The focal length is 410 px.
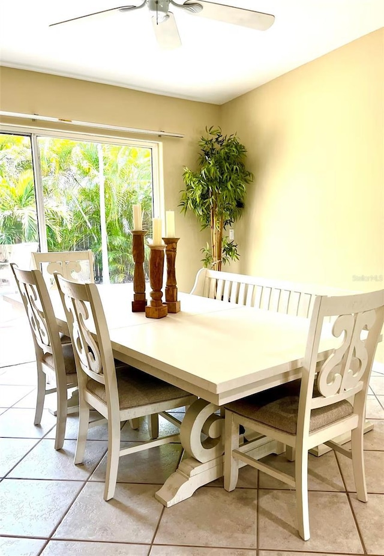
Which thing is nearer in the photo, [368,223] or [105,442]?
[105,442]

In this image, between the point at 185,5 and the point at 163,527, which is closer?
the point at 163,527

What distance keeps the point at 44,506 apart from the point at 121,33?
287cm

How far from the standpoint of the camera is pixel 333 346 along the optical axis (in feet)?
5.37

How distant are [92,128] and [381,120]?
2.42 meters

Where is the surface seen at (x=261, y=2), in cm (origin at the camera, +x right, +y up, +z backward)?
(42, 165, -244)

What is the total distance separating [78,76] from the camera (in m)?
3.55

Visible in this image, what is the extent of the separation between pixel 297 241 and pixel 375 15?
1.72 m

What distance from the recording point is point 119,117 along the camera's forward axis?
12.6 feet

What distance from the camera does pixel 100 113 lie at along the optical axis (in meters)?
3.72

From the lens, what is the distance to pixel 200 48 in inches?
121

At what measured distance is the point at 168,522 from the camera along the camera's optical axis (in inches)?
63.2

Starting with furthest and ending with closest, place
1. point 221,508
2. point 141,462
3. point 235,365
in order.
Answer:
point 141,462 → point 221,508 → point 235,365

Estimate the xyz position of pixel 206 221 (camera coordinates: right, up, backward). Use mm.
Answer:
(150, 574, -4168)

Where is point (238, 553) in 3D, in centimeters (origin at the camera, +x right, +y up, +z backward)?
(16, -98, -145)

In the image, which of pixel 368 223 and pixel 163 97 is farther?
pixel 163 97

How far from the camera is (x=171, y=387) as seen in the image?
6.05 feet

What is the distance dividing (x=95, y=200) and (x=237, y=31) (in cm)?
192

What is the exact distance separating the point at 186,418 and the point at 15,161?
9.20 ft

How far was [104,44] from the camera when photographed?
2971 millimetres

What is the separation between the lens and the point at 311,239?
3516 millimetres

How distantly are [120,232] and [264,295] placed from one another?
1931 millimetres

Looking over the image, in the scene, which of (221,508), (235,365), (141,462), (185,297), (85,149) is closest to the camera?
(235,365)
